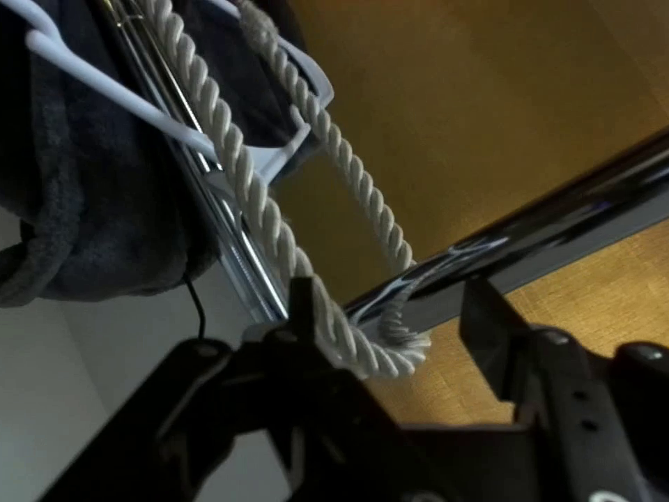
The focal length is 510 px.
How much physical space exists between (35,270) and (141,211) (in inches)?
2.01

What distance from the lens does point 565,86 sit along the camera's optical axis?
2.288 feet

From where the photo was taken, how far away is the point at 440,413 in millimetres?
829

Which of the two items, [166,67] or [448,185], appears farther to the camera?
[448,185]

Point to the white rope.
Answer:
(281, 245)

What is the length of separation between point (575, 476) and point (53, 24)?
0.792 ft

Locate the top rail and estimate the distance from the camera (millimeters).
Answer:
(578,203), 172 millimeters

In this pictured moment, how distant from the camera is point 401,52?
31.11 inches

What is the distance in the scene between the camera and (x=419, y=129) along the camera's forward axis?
2.586ft

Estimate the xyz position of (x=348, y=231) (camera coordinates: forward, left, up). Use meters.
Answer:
(0.856, -0.021, 0.033)

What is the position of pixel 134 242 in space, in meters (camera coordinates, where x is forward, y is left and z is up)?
(0.231, 0.093, 0.004)

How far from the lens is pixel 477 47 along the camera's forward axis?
748mm

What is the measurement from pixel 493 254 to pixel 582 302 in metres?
0.616

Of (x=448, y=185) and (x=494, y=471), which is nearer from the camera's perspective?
(x=494, y=471)

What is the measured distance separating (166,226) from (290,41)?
0.259 m

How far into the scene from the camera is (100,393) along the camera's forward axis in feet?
4.398

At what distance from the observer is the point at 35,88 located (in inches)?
8.30

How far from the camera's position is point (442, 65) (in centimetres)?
76.9

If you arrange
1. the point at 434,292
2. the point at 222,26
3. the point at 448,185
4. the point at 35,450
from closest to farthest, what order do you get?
the point at 434,292 → the point at 222,26 → the point at 448,185 → the point at 35,450
